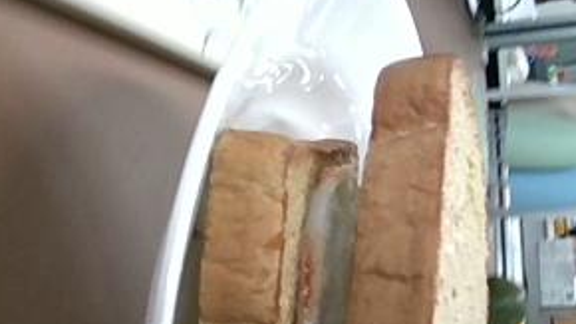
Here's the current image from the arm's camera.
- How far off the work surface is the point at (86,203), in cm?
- around 0.0 cm
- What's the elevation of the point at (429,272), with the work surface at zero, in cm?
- around 11.9 cm
